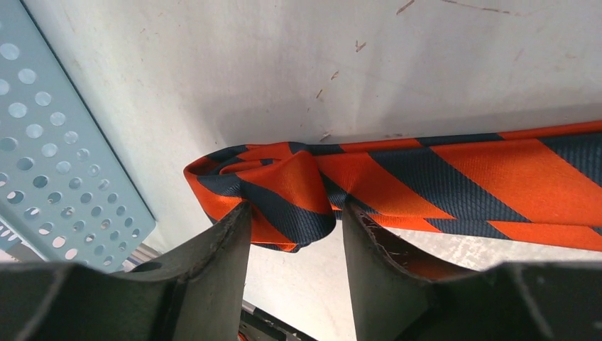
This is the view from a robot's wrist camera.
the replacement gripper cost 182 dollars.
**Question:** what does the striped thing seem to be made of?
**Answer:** woven fabric

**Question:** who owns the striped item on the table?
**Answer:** i can't tell who owns it from a photo.

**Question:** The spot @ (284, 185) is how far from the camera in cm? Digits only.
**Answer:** 13.0

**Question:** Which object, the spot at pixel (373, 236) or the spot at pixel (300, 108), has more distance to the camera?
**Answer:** spot at pixel (300, 108)

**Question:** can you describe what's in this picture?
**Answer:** two dark gripper fingers are at a folded orange and dark striped strip of fabric on a pale, scuffed surface, with a grey panel full of round holes off to the left.

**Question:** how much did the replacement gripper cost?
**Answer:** it cost 182 dollars.

